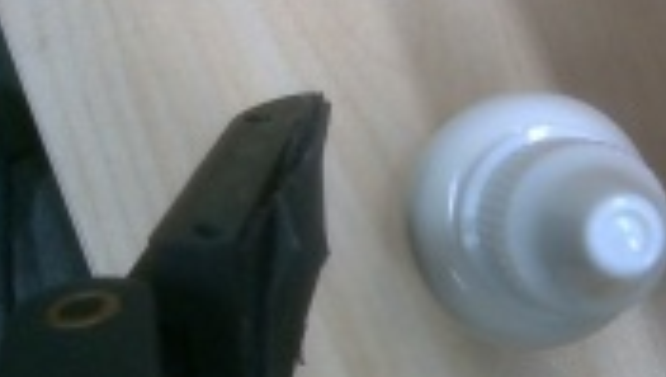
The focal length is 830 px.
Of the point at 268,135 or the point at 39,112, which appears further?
the point at 39,112

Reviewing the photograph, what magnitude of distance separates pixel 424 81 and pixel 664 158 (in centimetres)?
4.5

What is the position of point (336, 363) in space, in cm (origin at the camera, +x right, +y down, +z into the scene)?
(0.1, 2.9, 14.5)

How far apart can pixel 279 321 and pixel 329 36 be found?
0.072 metres

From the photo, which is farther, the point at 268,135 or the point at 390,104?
the point at 390,104

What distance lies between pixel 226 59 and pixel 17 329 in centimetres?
8.3

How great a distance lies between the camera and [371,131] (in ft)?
0.474

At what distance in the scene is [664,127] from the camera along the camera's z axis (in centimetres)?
14.2

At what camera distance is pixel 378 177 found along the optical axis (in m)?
0.145

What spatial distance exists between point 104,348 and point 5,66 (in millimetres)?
228

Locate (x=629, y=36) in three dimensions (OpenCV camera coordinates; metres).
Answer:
(0.054, -0.027, 0.142)

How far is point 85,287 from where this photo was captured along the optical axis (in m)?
0.074

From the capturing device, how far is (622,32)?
0.142m

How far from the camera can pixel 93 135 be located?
146mm

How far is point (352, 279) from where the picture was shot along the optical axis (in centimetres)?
14.5

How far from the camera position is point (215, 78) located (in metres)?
0.145

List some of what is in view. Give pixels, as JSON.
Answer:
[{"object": "white bottle", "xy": [546, 218]}]
